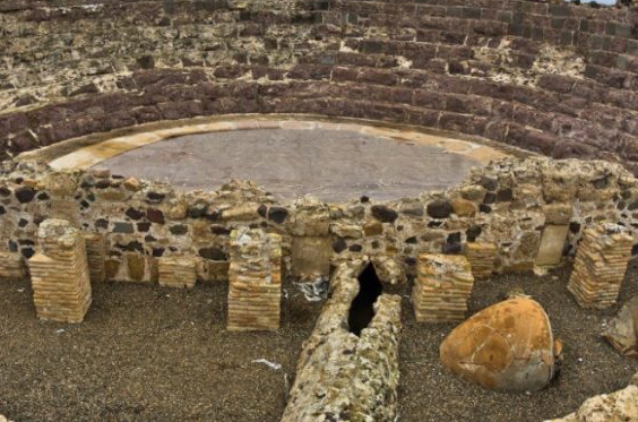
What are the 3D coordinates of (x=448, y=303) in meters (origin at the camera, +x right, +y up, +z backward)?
(1.38, -0.99, -7.74)

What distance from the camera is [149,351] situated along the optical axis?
7250 mm

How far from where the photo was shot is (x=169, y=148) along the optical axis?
44.8 feet

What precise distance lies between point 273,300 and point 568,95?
10.3m

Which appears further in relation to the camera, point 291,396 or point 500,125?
point 500,125

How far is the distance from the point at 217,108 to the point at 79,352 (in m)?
9.65

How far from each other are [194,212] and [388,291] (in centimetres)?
244

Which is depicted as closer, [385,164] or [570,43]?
[385,164]

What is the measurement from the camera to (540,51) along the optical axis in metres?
16.3

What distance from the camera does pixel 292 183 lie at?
1185cm

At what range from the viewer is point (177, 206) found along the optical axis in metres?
7.99

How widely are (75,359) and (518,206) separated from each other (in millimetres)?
5379

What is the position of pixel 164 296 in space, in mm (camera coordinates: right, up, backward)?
(-1840, -1018, -8195)

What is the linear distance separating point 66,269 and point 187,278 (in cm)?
147

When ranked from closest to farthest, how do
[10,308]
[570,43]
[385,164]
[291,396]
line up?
1. [291,396]
2. [10,308]
3. [385,164]
4. [570,43]

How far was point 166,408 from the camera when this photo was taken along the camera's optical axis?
6.43 meters

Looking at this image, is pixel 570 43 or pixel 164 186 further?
pixel 570 43

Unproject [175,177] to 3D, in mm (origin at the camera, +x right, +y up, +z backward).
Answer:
(-2523, 599, -12034)

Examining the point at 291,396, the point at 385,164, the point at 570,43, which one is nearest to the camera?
the point at 291,396

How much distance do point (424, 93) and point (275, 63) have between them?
3.78 metres

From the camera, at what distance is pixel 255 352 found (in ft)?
24.0

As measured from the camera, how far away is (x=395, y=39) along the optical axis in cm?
1735

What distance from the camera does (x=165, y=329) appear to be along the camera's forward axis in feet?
25.0
